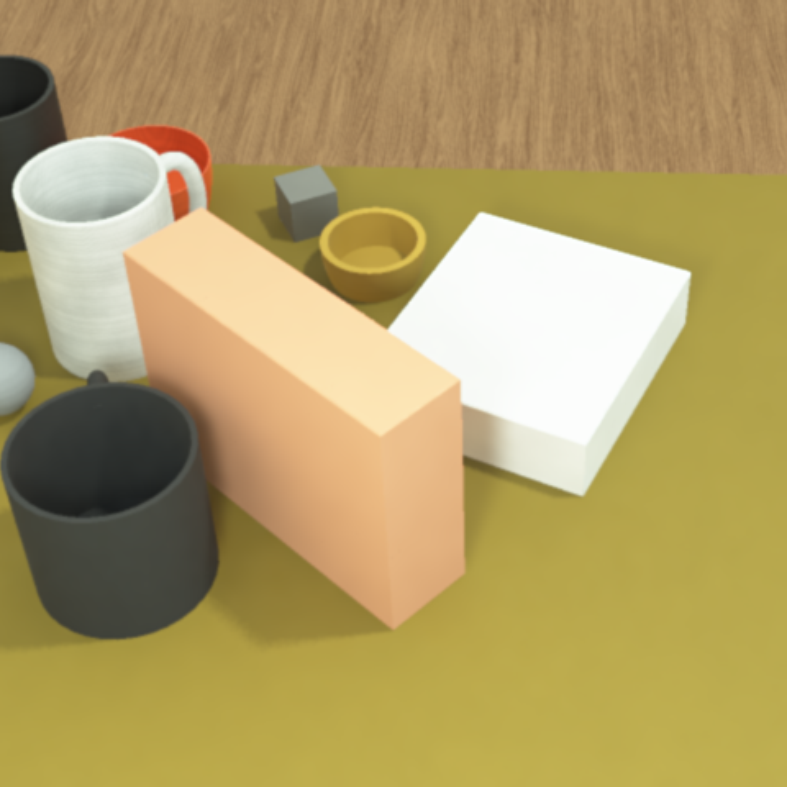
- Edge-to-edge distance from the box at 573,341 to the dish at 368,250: 22 millimeters
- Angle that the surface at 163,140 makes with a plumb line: 4 deg
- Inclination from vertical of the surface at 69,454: 0 deg
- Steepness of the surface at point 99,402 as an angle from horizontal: 90 deg
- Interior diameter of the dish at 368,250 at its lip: 54 millimeters
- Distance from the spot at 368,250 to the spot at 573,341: 177 millimeters
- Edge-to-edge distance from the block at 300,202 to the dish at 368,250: 18 millimeters
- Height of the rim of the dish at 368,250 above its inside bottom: 23 millimeters
